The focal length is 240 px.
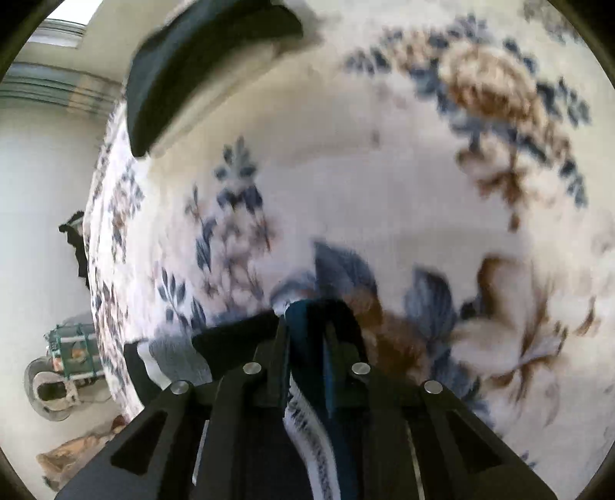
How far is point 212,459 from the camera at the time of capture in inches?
1.52

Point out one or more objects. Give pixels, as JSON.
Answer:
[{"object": "dark garment", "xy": [311, 384]}]
